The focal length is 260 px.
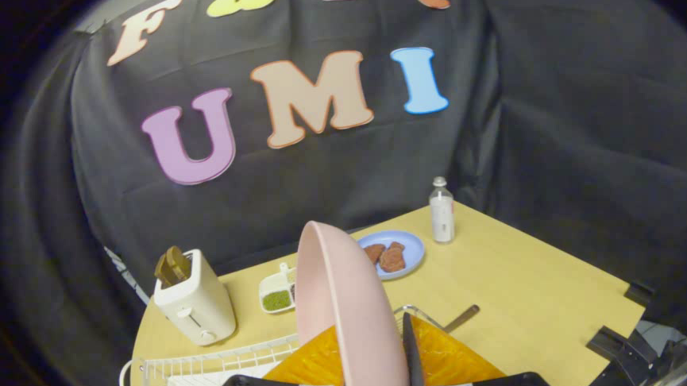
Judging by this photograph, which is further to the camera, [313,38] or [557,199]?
[557,199]

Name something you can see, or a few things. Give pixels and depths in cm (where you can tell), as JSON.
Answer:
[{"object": "wooden table", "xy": [532, 295], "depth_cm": 37.6}, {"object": "pink plate", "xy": [349, 318], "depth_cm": 8.2}, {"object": "small clear bottle", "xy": [441, 210]}, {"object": "blue plate", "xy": [416, 255], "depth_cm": 62.2}, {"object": "dark slender handle", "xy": [461, 317], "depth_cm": 25.5}, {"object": "white wire dish rack", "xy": [206, 378]}]

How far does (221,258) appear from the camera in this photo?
0.843 m

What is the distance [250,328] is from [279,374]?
521 mm

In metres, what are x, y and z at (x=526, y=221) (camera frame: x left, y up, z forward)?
(-0.852, -0.135, 0.998)

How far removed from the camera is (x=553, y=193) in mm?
833

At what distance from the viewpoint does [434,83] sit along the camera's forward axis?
0.894m

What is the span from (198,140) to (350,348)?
81.4 centimetres

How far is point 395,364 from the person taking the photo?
0.069m

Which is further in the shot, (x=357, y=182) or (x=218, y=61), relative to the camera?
(x=357, y=182)

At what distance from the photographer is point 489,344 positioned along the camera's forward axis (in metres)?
0.304

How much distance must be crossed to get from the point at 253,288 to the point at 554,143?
123.0 centimetres

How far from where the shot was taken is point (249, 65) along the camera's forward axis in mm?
676

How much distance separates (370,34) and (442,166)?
654 millimetres

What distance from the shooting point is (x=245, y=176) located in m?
0.792

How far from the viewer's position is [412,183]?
38.28 inches

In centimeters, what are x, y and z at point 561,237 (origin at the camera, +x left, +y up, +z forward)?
(-94.0, -19.9, 82.6)

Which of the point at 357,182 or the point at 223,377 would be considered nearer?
the point at 223,377
